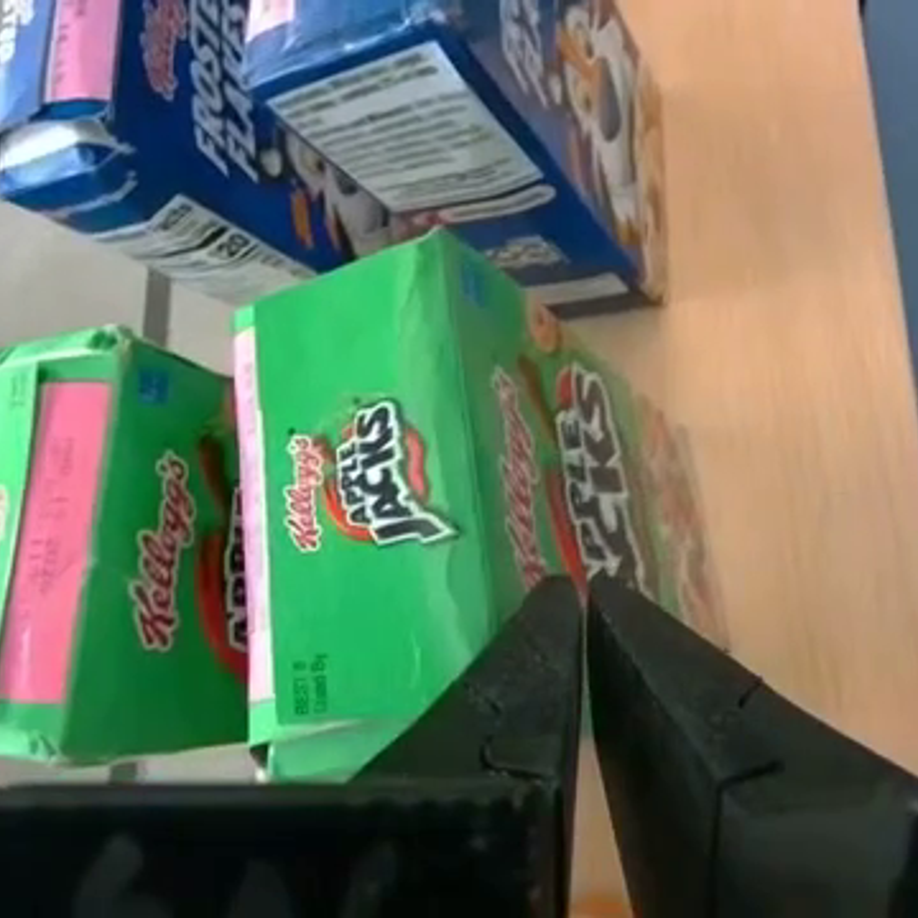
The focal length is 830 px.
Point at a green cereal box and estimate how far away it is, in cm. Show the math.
Pixel: (82, 664)
Opposite edges: (79, 332), (79, 763)
Span in pixels = 763 - 332 = 431 px
Physical span: about 7.4 cm
Distance = focal length * physical span / span in pixels = 830 * 7.4 / 431 = 14.3 cm
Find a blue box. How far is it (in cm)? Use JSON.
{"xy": [475, 103], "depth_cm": 14.4}
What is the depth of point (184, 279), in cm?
21.3
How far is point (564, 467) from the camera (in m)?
0.14
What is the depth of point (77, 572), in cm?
13.7
